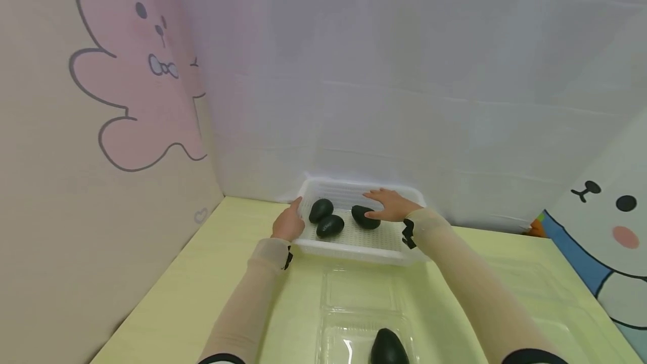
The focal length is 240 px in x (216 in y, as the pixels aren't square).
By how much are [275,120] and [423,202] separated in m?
0.482

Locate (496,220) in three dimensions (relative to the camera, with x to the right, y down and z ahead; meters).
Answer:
(0.506, 0.127, 0.710)

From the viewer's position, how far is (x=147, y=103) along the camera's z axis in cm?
45.0

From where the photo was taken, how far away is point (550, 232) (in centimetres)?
68.2

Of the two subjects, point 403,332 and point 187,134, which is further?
point 187,134

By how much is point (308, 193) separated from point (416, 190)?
0.983 ft

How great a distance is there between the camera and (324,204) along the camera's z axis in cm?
70.6

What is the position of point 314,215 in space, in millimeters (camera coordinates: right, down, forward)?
(-29, 105, 688)

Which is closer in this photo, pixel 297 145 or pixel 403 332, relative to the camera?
pixel 403 332

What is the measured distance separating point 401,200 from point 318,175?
26.3 cm

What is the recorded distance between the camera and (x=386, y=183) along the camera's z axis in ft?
2.196

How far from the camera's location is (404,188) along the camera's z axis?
0.667m

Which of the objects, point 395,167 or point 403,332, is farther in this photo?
point 395,167

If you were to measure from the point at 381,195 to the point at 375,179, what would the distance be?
109 mm

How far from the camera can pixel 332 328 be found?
48.1cm

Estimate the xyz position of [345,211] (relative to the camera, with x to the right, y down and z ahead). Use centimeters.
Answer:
(6.0, 9.6, 70.6)

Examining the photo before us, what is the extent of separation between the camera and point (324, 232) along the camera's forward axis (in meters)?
0.634

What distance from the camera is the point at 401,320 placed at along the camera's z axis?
1.622 feet

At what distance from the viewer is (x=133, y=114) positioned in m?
0.436

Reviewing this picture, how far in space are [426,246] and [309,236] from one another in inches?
12.66

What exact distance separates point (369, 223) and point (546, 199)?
488 mm
